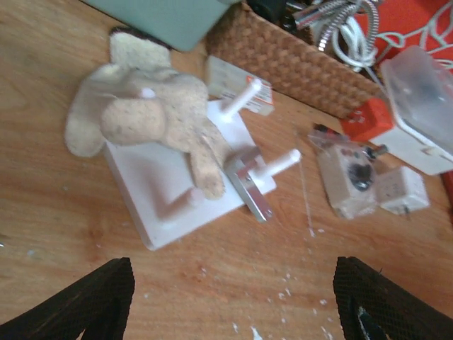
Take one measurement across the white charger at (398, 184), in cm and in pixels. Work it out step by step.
Real size ≈ 7.5 cm
Edges: (393, 169), (407, 213)
Size in pixels = √((407 - 393)² + (213 - 169)²) = 46 px
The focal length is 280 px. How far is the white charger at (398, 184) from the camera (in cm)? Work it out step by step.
Distance from the camera = focal length · real size / size in pixels = 280 · 7.5 / 46 = 45.7 cm
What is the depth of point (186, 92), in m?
0.263
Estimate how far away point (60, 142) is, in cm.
22.2
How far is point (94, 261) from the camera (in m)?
0.204
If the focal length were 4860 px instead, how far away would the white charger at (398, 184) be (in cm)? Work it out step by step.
Distance from the camera = focal length · real size / size in pixels = 4860 · 7.5 / 46 = 792.4 cm
